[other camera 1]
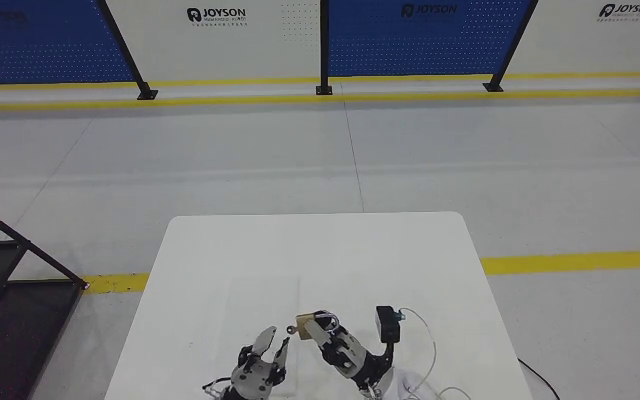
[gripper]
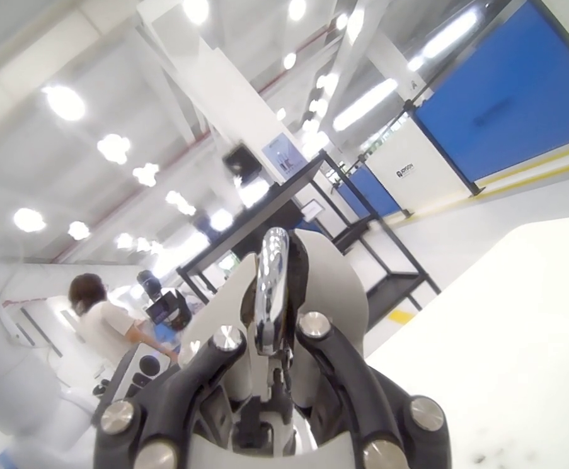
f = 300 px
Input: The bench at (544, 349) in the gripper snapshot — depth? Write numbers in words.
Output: thirty-two centimetres
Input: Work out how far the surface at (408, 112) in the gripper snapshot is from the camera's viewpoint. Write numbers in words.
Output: two hundred seventy-five centimetres
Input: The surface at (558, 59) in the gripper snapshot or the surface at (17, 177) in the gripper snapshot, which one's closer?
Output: the surface at (558, 59) in the gripper snapshot
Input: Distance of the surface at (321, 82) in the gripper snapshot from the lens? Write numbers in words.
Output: six hundred nineteen centimetres
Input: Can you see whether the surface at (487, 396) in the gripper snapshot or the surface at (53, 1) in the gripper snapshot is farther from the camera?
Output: the surface at (53, 1) in the gripper snapshot
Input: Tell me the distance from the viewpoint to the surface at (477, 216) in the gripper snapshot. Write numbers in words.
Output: two hundred thirty-seven centimetres
